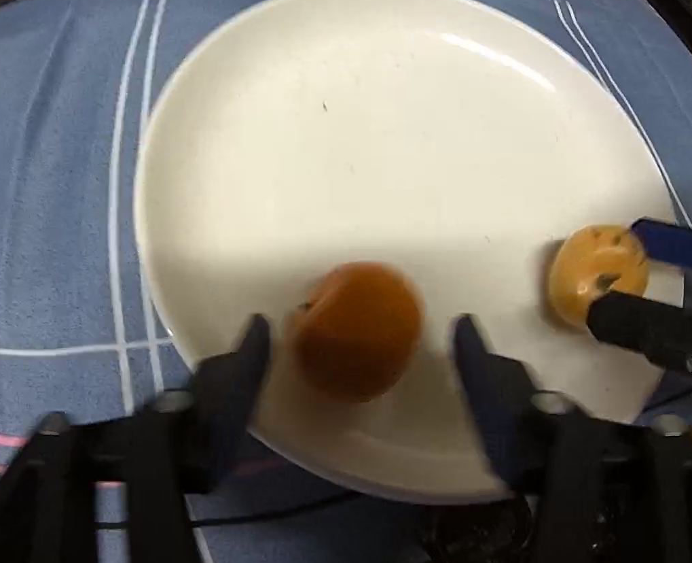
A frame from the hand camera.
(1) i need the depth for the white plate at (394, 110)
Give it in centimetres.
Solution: 19.6 cm
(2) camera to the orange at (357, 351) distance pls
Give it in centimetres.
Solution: 12.1 cm
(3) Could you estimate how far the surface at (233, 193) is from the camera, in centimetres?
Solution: 16.6 cm
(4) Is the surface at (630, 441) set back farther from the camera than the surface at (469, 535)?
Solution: No
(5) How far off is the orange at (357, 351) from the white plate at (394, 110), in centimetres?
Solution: 13.2 cm
